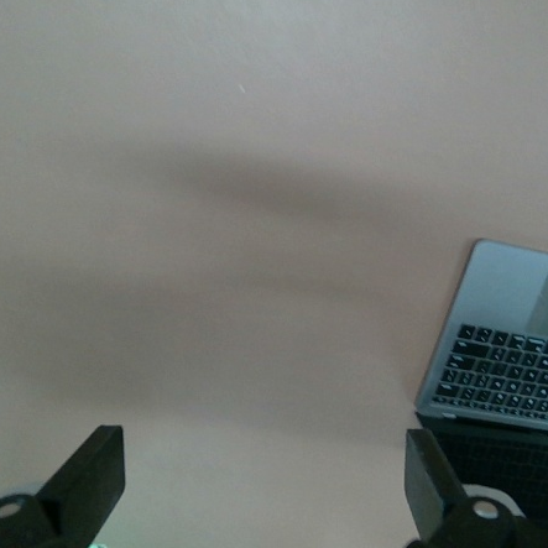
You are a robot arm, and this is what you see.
Prompt: Is the separation between the keyboard at x=497, y=371 and the tool tip below 37 inches? Answer yes or no.
Response: yes

